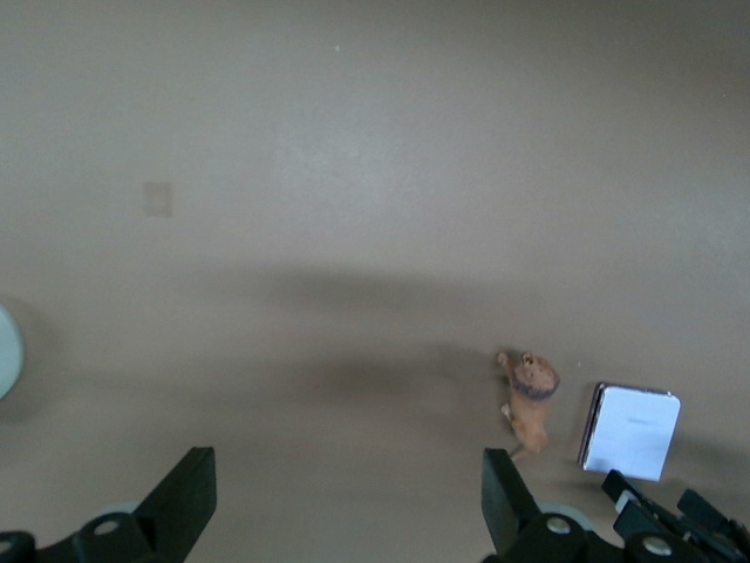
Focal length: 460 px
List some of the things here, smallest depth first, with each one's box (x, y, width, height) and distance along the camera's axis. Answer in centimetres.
brown lion figurine: [498, 352, 62, 108], 36.0 cm
light blue round object: [0, 305, 25, 93], 38.2 cm

